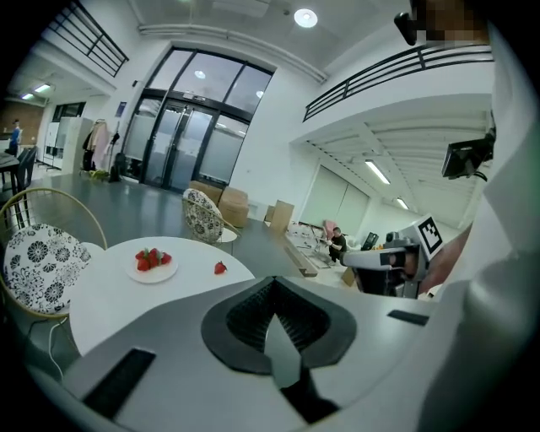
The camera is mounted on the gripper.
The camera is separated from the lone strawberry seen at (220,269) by 0.4 metres.
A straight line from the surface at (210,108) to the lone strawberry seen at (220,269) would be 4.1 metres long.
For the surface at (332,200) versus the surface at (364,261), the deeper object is the surface at (332,200).
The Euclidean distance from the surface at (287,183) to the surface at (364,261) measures 3.6 metres.
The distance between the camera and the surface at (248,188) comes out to 3.4 metres.
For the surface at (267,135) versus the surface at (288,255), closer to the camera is the surface at (288,255).
